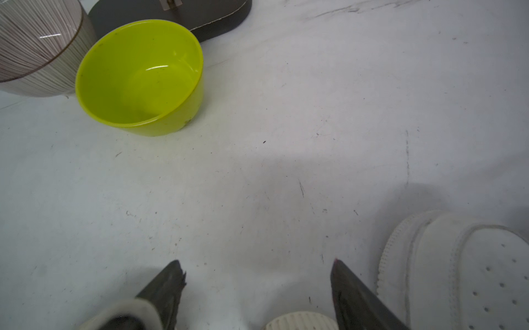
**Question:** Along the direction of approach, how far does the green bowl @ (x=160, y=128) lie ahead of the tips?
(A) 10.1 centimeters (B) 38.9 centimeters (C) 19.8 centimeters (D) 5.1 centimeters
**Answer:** (A)

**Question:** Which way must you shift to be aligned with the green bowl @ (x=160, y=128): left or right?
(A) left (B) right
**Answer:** (A)

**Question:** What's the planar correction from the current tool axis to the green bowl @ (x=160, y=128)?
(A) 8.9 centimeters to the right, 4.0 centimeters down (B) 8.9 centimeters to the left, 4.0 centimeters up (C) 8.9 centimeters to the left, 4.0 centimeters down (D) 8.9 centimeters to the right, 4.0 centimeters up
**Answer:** (B)

